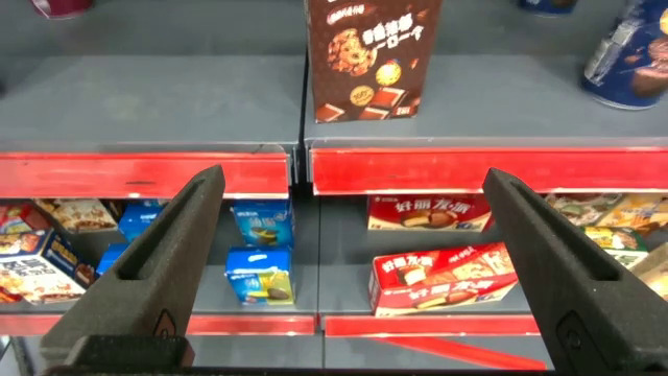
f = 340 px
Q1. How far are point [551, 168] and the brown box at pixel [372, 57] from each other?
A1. ~190 millimeters

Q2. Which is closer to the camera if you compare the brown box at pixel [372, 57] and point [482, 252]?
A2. The closer one is the brown box at pixel [372, 57].

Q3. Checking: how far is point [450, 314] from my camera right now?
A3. 618 millimeters.

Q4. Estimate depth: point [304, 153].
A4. Around 302 millimeters.

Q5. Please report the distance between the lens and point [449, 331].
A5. Its depth is about 627 millimeters.

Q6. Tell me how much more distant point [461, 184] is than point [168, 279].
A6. Estimated 238 millimeters.

